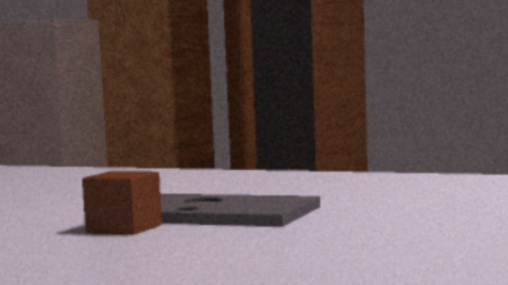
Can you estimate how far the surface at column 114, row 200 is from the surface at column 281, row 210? 12 cm
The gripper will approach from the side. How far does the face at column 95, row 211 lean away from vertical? 0°
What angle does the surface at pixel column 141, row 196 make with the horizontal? 90°
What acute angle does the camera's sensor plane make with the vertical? 5°
